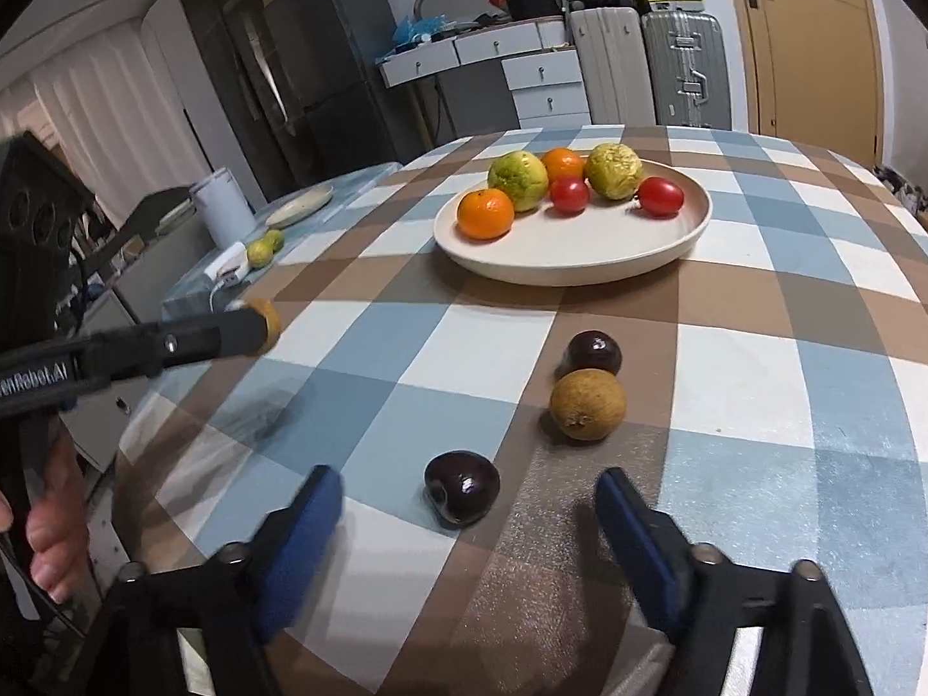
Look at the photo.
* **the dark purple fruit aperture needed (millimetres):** 26
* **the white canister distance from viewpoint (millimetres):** 909
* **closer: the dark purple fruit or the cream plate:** dark purple fruit
